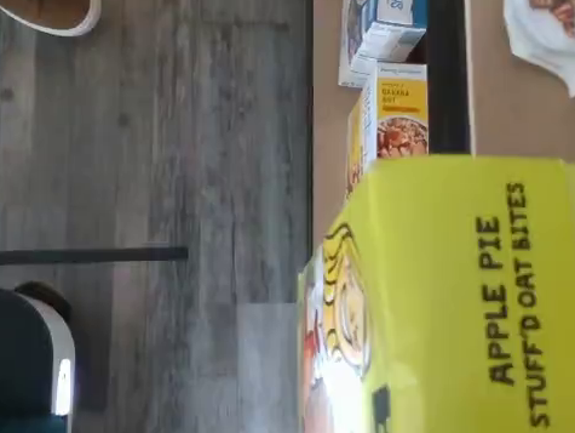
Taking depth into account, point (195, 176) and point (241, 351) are 257 mm apart.
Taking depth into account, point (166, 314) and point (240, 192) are 202 mm apart.
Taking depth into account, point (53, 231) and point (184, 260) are 186 mm apart.
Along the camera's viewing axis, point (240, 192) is 1055 mm out.
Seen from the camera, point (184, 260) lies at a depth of 1030 mm.
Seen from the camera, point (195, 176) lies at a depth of 1055 mm.
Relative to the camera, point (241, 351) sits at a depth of 1010 mm.
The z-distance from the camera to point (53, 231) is 1026 mm.
